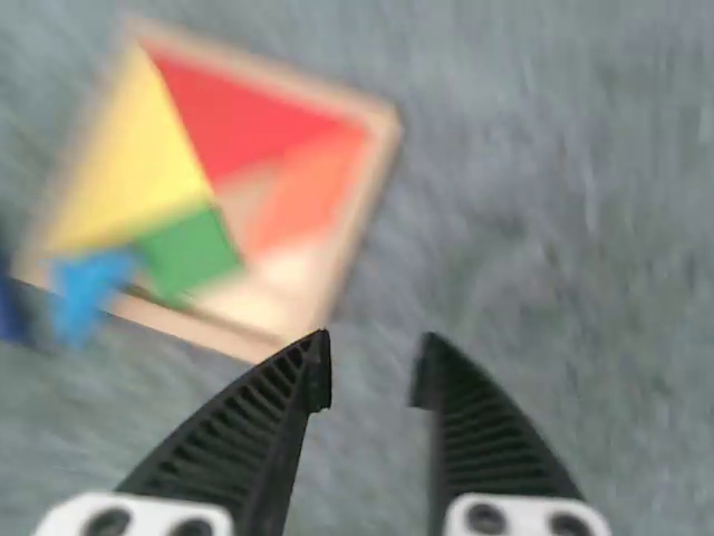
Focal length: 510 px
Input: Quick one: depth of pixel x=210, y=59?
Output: About 21.5cm from the camera.
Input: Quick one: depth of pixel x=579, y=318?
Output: About 21.3cm from the camera.
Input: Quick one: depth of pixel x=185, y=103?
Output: About 21.1cm from the camera.
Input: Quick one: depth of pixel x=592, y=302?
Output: About 21.3cm from the camera.
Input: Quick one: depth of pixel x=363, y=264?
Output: About 21.4cm from the camera.
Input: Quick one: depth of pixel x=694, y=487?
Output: About 21.2cm from the camera.
